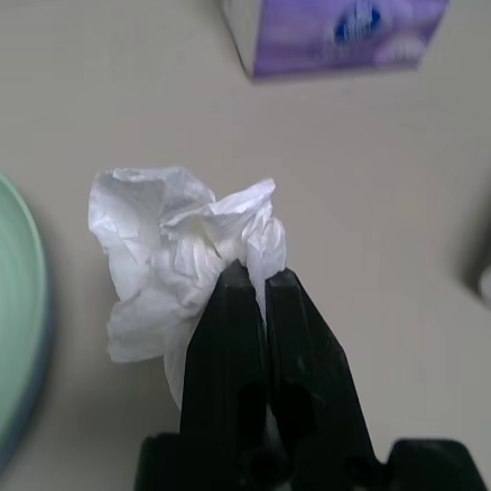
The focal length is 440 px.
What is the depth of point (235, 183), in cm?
22.9
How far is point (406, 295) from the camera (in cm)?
19.6
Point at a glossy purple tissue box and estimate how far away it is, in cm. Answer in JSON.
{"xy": [304, 11], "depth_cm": 24.1}
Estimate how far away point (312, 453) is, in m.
0.063
